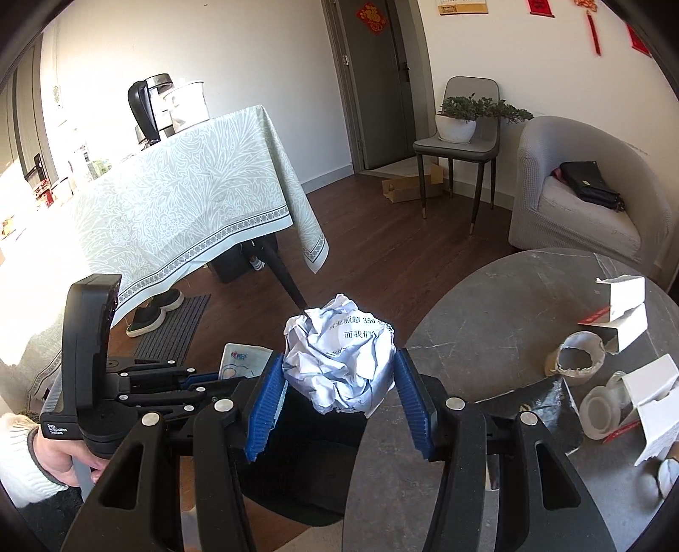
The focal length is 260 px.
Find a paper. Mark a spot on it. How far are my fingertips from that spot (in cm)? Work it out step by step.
Where the fingertips would meet: pixel (341, 358), depth ≈ 12.9 cm
Paper: pixel (340, 351), depth ≈ 10.7 cm
Ahead = object depth - fingertip depth = 10.7 - 12.9 = -2.2 cm
Right of the fingertips ≈ 0.0 cm
Down from the fingertips ≈ -0.9 cm
Total distance = √(ahead² + right² + down²) = √((-2.2)² + 0.0² + (-0.9)²) = 2.4 cm
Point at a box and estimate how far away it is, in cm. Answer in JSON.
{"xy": [397, 190], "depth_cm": 156.3}
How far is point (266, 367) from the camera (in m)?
0.103
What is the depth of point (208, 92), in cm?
119.2
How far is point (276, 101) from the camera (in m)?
1.516
